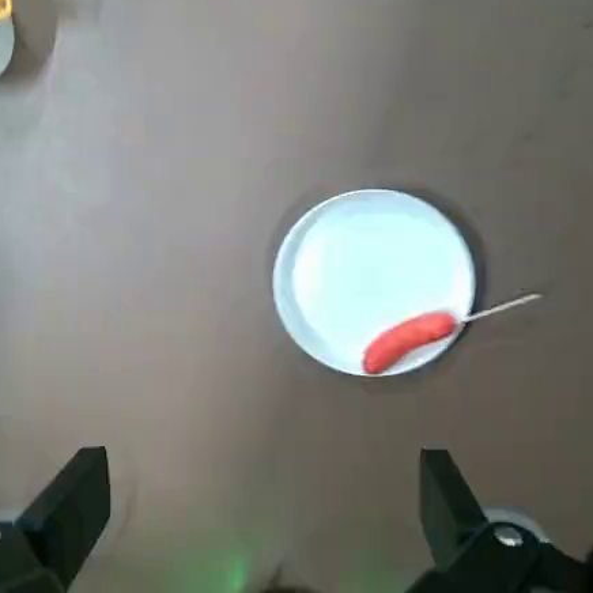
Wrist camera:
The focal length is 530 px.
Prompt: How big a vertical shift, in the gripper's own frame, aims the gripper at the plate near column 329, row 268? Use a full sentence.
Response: In gripper coordinates, the vertical delta from the gripper's pointing axis to the plate near column 329, row 268 is 0.014 m up.

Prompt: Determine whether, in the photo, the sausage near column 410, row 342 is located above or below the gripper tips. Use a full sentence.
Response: In the photo, the sausage near column 410, row 342 is above the gripper tips.

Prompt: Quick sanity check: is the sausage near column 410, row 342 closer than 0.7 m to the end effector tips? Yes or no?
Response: yes

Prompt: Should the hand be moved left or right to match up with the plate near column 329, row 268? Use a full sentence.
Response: The plate near column 329, row 268 lies to the gripper's right.

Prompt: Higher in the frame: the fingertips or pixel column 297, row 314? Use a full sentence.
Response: Pixel column 297, row 314 is higher in the frame.

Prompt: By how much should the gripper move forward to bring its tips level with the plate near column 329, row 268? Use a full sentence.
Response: Ignoring sideways offset, the plate near column 329, row 268 is ahead of the fingertips along the gripper's pointing direction by 0.352 m.

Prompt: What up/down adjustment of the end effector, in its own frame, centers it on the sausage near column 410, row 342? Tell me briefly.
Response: It's 0.052 m down.

